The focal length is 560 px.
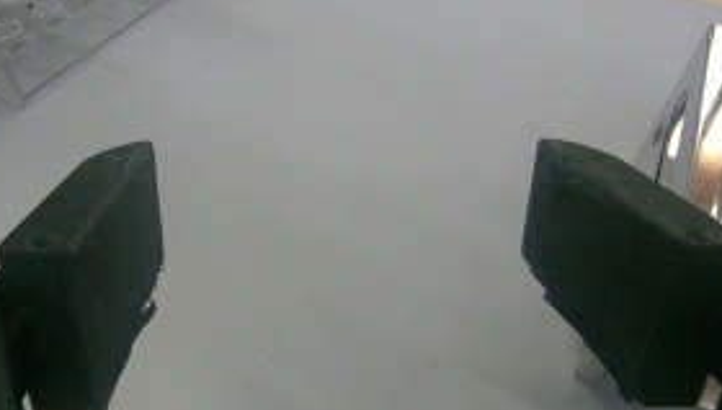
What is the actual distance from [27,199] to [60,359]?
188mm

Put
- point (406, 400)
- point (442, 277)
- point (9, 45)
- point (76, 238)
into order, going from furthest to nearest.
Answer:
point (9, 45) > point (442, 277) > point (406, 400) > point (76, 238)

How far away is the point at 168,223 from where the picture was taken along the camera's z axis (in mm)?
222

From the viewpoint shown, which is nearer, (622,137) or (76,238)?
(76,238)

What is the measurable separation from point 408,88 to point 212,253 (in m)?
0.130

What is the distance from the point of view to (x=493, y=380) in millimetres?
189

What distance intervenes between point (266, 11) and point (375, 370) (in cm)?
22.2

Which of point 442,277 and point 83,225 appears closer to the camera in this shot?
point 83,225

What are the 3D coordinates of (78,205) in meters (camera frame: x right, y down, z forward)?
(-0.040, 0.000, 0.076)

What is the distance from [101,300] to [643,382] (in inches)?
2.97

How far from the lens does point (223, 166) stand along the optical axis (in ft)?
0.795

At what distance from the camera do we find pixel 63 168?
0.778ft

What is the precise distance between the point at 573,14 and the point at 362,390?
251 millimetres

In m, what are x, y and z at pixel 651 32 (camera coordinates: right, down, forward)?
(0.157, -0.094, 0.317)

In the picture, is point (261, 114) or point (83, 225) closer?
point (83, 225)

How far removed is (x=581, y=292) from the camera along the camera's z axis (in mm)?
92

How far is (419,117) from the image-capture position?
0.268 meters

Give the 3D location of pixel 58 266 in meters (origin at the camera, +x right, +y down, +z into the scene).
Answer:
(-0.038, 0.008, 0.066)

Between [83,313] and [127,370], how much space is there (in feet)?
0.419

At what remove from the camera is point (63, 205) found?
2.99 inches

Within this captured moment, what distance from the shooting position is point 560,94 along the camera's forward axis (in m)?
0.282

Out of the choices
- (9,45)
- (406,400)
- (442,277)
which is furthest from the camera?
(9,45)

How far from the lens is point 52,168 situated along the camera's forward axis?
0.237m
